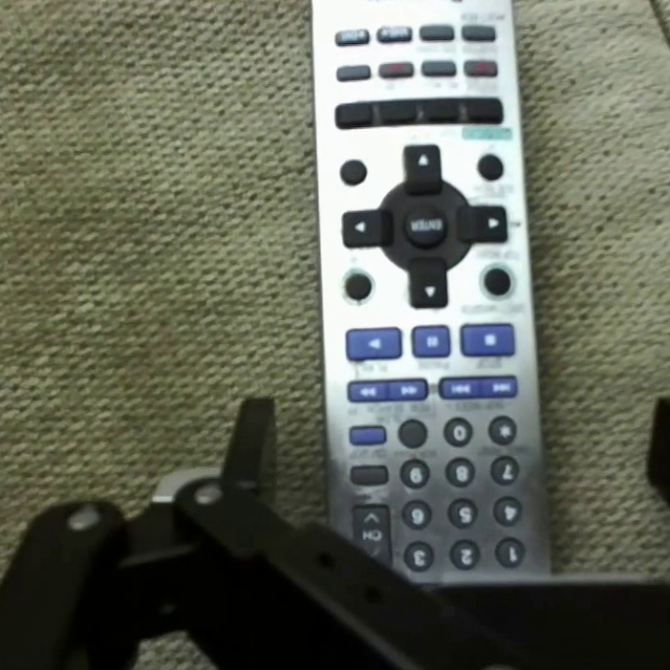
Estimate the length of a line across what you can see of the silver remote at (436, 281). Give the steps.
Real size ≈ 4.9 cm
Opposite edges: (321, 285), (529, 278)
Size in the image = sqrt((529 - 321)^2 + (285 - 278)^2) = 208 px
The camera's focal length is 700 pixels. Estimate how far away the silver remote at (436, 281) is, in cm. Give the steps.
Distance from the camera = focal length * real size / size in the image = 700 * 4.9 / 208 = 16.5 cm
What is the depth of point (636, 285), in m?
0.18
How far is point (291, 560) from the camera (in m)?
0.09
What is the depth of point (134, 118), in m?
0.19
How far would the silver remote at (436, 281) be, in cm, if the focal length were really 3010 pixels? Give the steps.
Distance from the camera = focal length * real size / size in the image = 3010 * 4.9 / 208 = 70.9 cm
